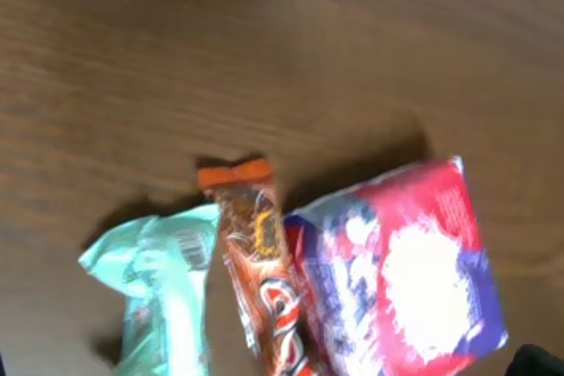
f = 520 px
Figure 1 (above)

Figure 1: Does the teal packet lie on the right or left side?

Left.

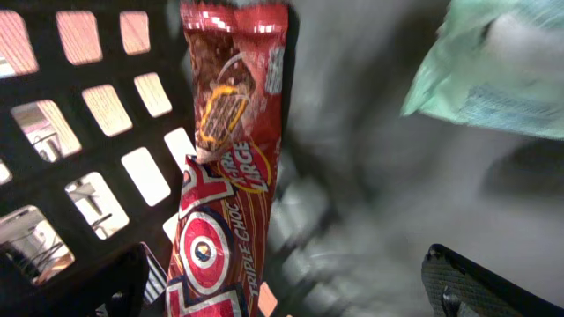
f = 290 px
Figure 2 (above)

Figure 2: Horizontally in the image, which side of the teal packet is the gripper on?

Left.

